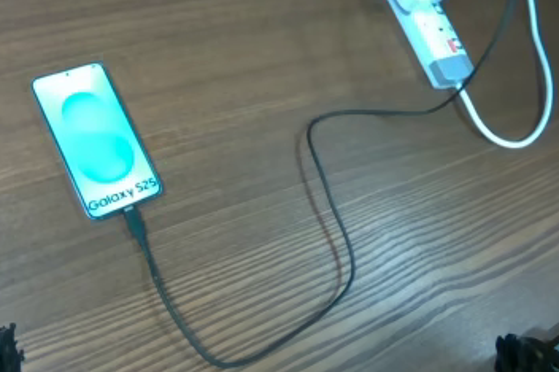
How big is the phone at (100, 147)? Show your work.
True size ≈ 14.0 cm
Endpoints: (65, 72), (127, 205)
Size in pixels = √((127 − 65)² + (205 − 72)²) = 147 px
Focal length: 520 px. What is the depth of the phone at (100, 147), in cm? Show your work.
Depth = focal length × true size / size in pixels = 520 × 14.0 / 147 = 49.5 cm
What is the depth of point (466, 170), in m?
0.620
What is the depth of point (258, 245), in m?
0.496
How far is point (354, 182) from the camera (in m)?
0.560
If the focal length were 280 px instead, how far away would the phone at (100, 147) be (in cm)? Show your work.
Depth = focal length × true size / size in pixels = 280 × 14.0 / 147 = 26.7 cm
